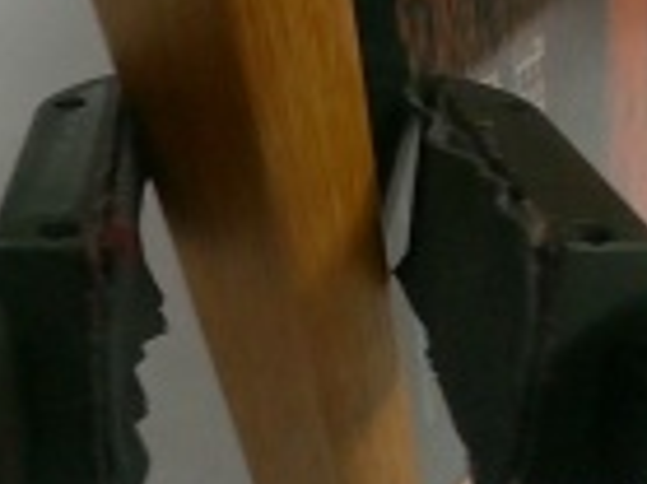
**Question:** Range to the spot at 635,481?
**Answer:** 0.079 metres

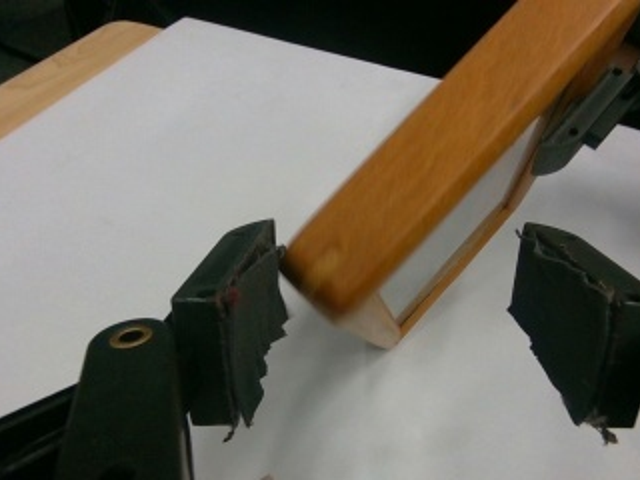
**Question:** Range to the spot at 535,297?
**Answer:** 0.088 metres

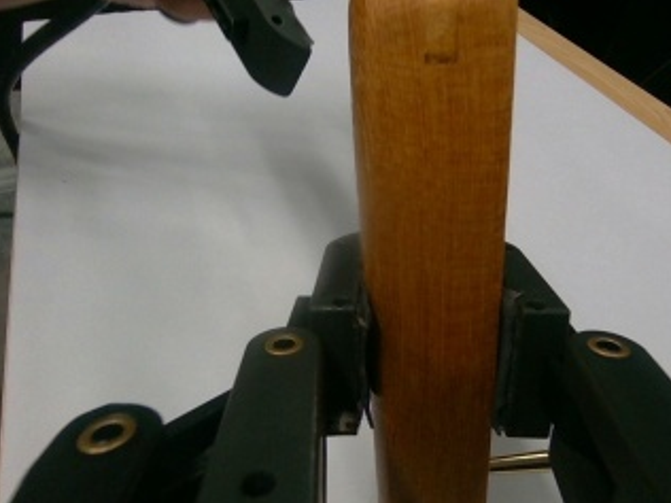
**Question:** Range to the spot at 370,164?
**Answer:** 0.071 metres

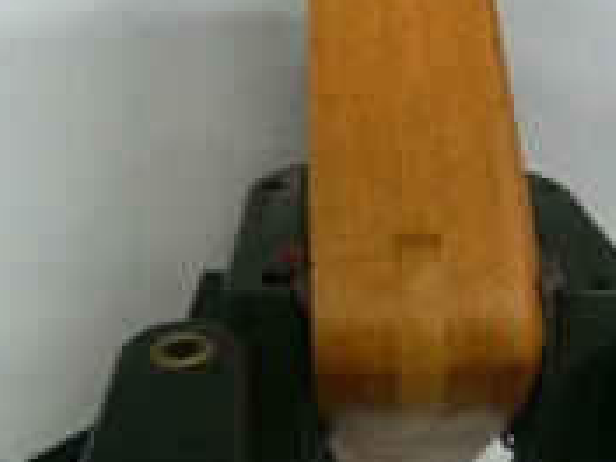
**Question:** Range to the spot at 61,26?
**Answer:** 0.245 metres

